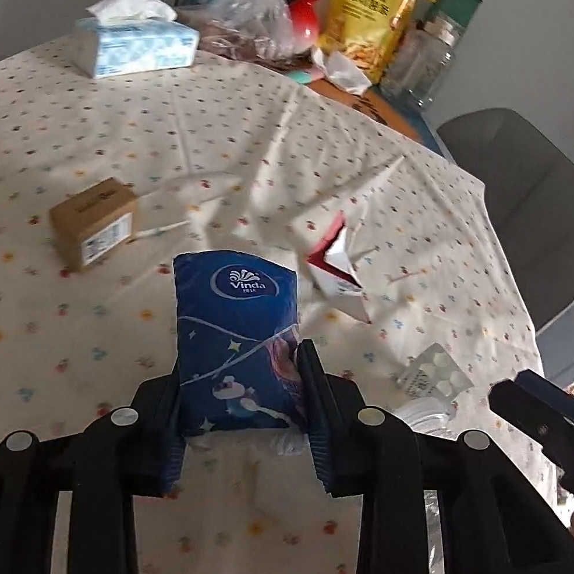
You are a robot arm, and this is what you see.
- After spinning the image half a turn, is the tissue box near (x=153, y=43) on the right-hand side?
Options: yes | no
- yes
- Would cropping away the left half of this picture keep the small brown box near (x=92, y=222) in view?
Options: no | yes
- no
